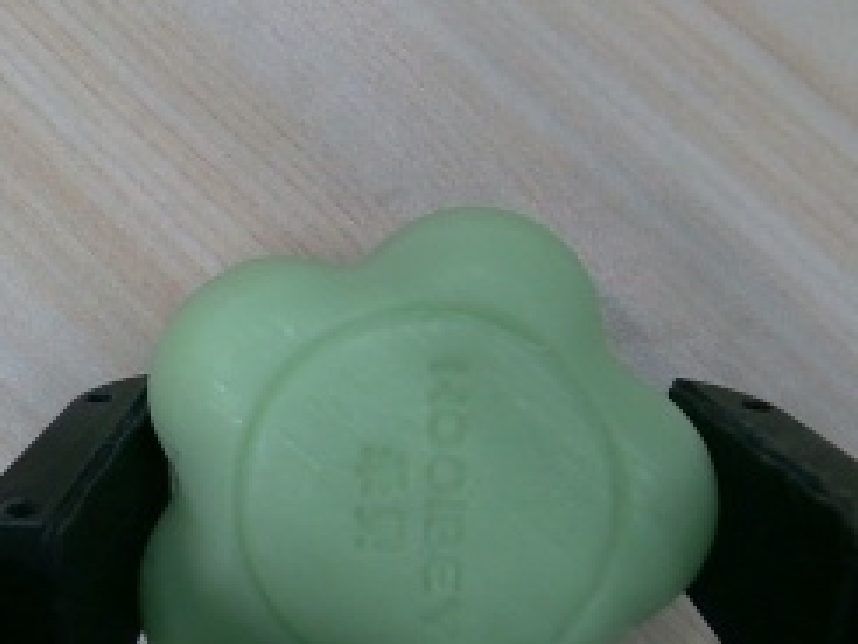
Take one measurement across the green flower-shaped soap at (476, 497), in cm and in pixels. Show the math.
Physical span ~ 5.2 cm
Opposite edges: (176, 497), (712, 497)
Span in the image = 712 - 176 = 536 px
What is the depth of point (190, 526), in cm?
7.1
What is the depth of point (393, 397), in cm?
6.7
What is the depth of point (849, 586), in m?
0.066
